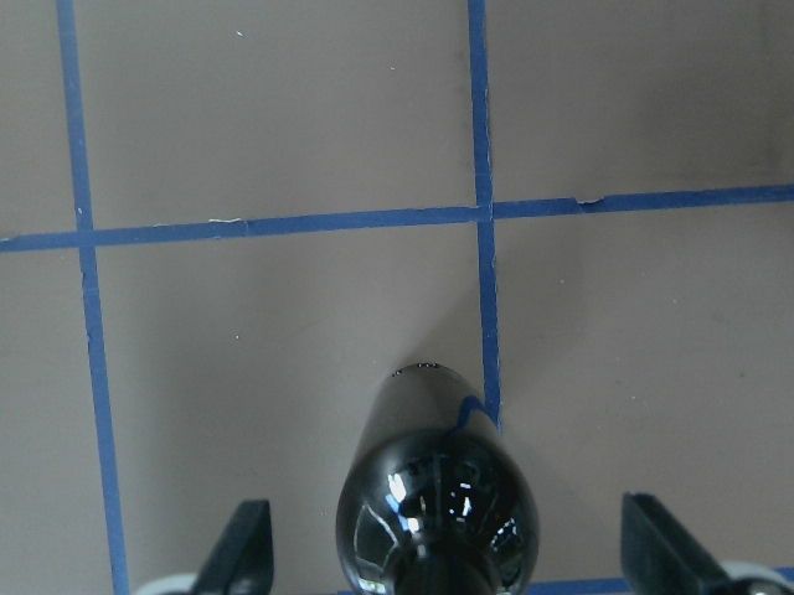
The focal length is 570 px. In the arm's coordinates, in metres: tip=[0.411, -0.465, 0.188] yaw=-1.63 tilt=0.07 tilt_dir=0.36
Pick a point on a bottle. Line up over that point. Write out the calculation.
Bottle: at (437, 515)
Going straight down, the gripper lands at: (439, 473)
Offset right in the image ≈ 0.000 m
Offset up in the image ≈ -0.011 m
Image right, in the arm's axes = (cos(yaw), sin(yaw)) = (cos(-1.63), sin(-1.63)) = (-0.059, -0.998)
Image up, in the arm's axes = (-sin(yaw), cos(yaw)) = (0.998, -0.059)
Move = offset right · image right + offset up · image up = 0.000 · (-0.059, -0.998) + (-0.011) · (0.998, -0.059) = (-0.011, 0.001) m
New position = tip + move = (0.411, -0.465) + (-0.011, 0.001) = (0.400, -0.464) m
Distance to move = √((-0.011)² + 0.001²) = 0.011 m
Lined up before the move (within 0.02 m)? 0.011 < 0.02, so yes
